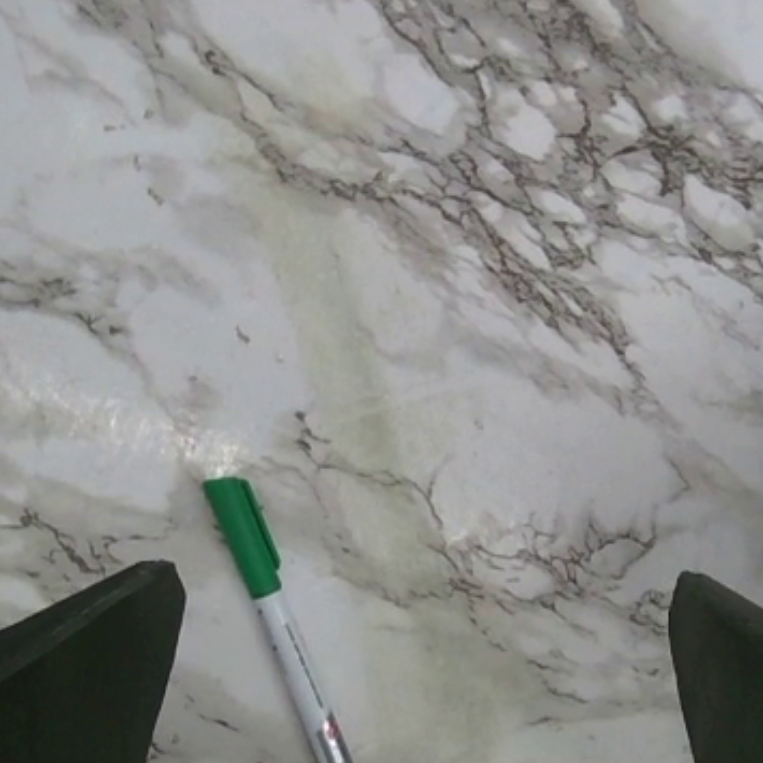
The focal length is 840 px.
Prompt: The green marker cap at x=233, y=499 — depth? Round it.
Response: The green marker cap at x=233, y=499 sits about 28 centimeters away.

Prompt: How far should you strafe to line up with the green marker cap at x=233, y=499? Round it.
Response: That's 6 centimeters to the left.

